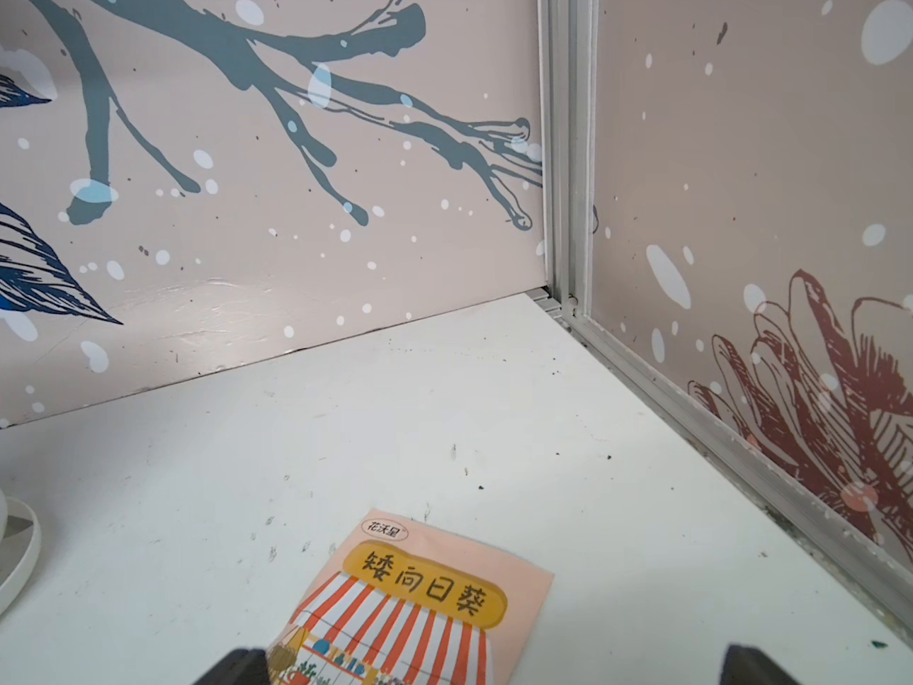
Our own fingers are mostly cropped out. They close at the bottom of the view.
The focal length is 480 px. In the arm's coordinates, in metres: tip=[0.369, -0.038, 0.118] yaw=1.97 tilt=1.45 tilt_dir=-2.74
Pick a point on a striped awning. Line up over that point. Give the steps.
Striped awning: pixel (397, 642)
Spot straight below the gripper: below the picture
Error right in the picture ≈ -0.048 m
Error up in the picture ≈ 0.072 m
Picture right, in the arm's axes = (cos(yaw), sin(yaw)) = (cos(1.97), sin(1.97)) = (-0.389, 0.921)
Picture up, in the arm's axes = (-sin(yaw), cos(yaw)) = (-0.921, -0.389)
Move = error right · picture right + error up · picture up = -0.048 · (-0.389, 0.921) + 0.072 · (-0.921, -0.389) = (-0.048, -0.072) m
Target = tip + move = (0.369, -0.038) + (-0.048, -0.072) = (0.321, -0.110) m
Distance to move = √((-0.048)² + (-0.072)²) = 0.087 m
Already lined up (within 0.02 m)? 0.087 ≥ 0.02, so no
